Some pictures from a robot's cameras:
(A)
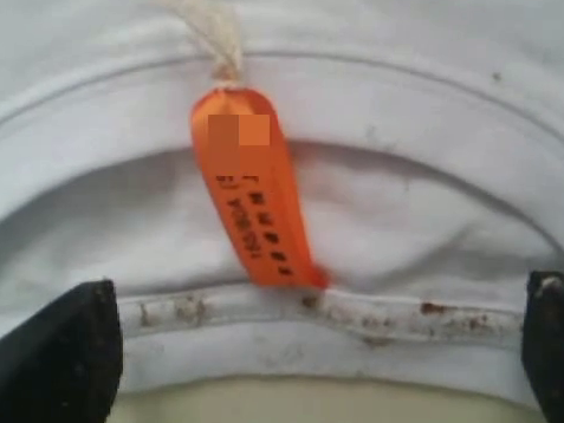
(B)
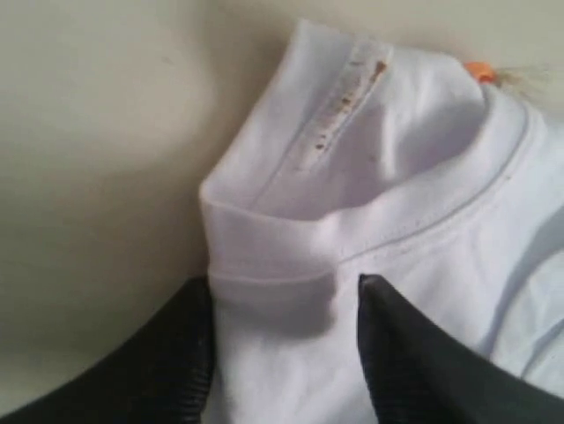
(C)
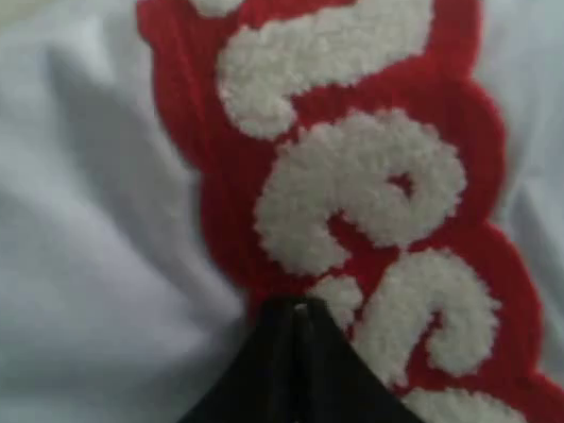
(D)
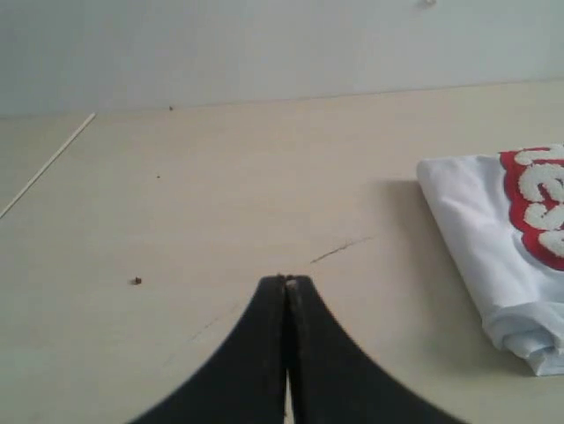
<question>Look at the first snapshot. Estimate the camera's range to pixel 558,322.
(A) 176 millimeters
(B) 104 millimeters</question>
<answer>(B) 104 millimeters</answer>
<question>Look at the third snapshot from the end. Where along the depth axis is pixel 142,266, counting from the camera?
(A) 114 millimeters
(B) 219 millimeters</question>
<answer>(A) 114 millimeters</answer>
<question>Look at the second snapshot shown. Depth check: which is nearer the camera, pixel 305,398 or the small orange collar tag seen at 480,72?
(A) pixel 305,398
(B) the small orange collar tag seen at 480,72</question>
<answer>(A) pixel 305,398</answer>
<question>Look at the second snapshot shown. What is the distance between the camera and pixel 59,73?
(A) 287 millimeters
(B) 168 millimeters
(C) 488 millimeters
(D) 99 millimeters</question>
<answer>(D) 99 millimeters</answer>
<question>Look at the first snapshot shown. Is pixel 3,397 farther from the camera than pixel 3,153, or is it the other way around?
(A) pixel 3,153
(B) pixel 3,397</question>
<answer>(A) pixel 3,153</answer>
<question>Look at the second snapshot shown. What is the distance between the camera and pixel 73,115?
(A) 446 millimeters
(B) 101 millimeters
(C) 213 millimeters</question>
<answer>(B) 101 millimeters</answer>
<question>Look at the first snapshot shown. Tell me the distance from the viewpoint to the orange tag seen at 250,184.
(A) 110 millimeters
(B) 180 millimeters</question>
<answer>(A) 110 millimeters</answer>
